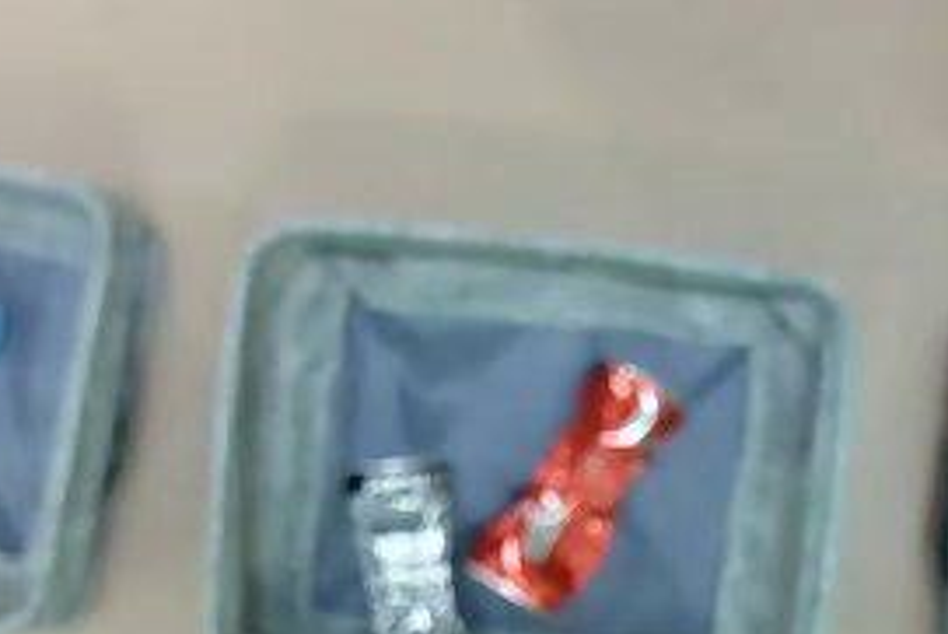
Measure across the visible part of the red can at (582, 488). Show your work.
Physical span ≈ 12.1 cm
Edges: (508, 597), (654, 383)
Span in the image = √((654 - 508)² + (597 - 383)²) = 259 px
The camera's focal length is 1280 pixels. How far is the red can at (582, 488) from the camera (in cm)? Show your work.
Depth = focal length · physical span / span in the image = 1280 · 12.1 / 259 = 59.8 cm
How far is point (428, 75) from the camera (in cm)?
64.6
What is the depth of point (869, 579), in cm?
65.0
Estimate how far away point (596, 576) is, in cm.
64.6
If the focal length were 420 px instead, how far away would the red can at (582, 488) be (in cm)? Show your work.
Depth = focal length · physical span / span in the image = 420 · 12.1 / 259 = 19.6 cm
